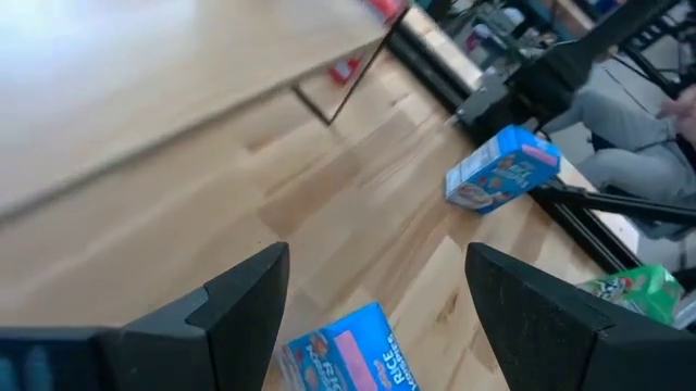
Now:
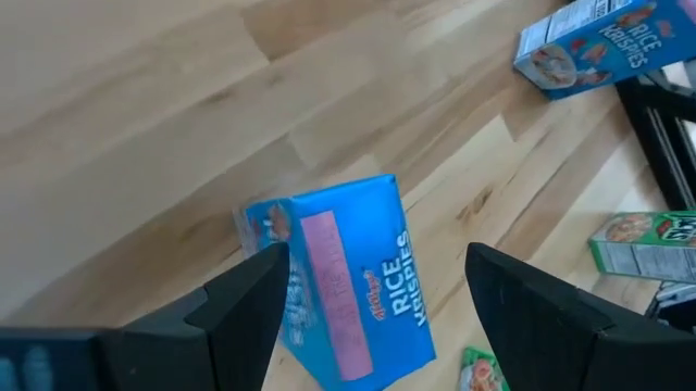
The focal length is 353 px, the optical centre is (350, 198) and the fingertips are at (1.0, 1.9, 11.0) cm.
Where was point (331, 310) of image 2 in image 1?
[359, 387]
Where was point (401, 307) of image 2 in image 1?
[399, 379]
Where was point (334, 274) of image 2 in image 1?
[358, 366]
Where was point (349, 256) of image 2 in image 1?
[364, 355]
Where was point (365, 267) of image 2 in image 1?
[374, 359]
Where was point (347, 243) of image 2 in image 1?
[361, 347]
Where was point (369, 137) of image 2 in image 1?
[359, 273]
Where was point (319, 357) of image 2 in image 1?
out of view
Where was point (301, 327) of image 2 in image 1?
out of view
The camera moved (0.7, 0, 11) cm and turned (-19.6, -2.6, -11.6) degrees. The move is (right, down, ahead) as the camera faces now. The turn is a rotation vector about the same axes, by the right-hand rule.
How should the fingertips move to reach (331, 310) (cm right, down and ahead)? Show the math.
In image 1: (359, 387)
Lens distortion: small
Without the rotation = (359, 387) rotated by (19.6, 2.6, 11.6) degrees = (351, 252)
Parallax in y = 252 - 310 = -58 px
Pixels from centre = 252 - 198 = 54 px
Depth = (focal length * move down - pixels from centre * move ahead) / parallax = (353 * 0 - 54 * 11) / (-58) = (0 - 594) / (-58) = -594 / (-58) = 10.2 cm
Right of the camera = (x - centre x) * depth / focal length = (331 - 350) * 10.2 / 353 = -0.5 cm
Down from the camera = (y - centre y) * depth / focal length = (310 - 198) * 10.2 / 353 = 3.2 cm
Offset = (right, down, depth) - fingertips = (-0.5, 3.2, 10.2) - (1.0, 1.9, 11.0) = (-1.5, 1.3, -0.8) cm
Between the fingers? yes
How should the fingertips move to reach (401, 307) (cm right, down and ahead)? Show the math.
In image 1: (399, 379)
Lens distortion: small
Without the rotation = (399, 379) rotated by (19.6, 2.6, 11.6) degrees = (387, 253)
Parallax in y = 253 - 307 = -54 px
Pixels from centre = 253 - 198 = 55 px
Depth = (focal length * move down - pixels from centre * move ahead) / parallax = (353 * 0 - 55 * 11) / (-54) = (0 - 605) / (-54) = -605 / (-54) = 11.2 cm
Right of the camera = (x - centre x) * depth / focal length = (401 - 350) * 11.2 / 353 = 1.6 cm
Down from the camera = (y - centre y) * depth / focal length = (307 - 198) * 11.2 / 353 = 3.5 cm
Offset = (right, down, depth) - fingertips = (1.6, 3.5, 11.2) - (1.0, 1.9, 11.0) = (0.6, 1.6, 0.2) cm
Between the fingers? maybe
